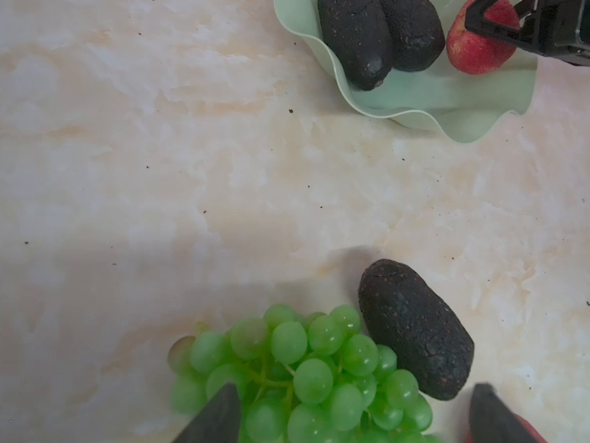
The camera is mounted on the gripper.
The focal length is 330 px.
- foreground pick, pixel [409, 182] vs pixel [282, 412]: Pixel [282, 412]
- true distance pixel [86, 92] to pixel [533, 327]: 36.6 cm
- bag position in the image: Not found
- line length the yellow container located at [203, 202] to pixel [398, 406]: Not in frame
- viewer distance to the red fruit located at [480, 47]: 24.9 cm
